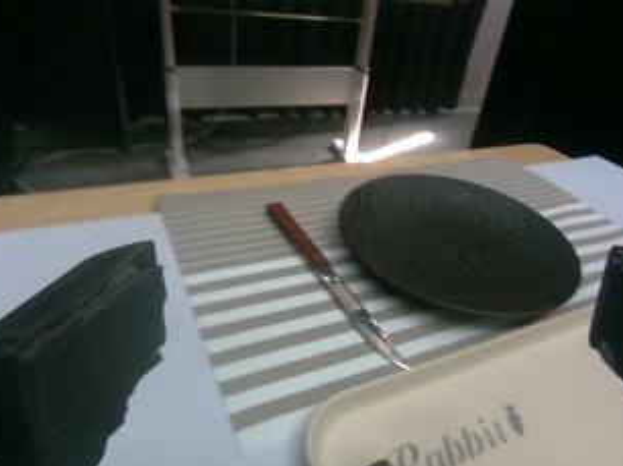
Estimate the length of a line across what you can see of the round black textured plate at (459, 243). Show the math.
Physical size ~ 20.3 cm
Edges: (338, 212), (580, 279)
Size in the image = sqrt((580 - 338)**2 + (279 - 212)**2) = 251 px
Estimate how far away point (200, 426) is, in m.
0.24
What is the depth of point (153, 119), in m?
2.06
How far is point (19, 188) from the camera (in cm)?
153.3
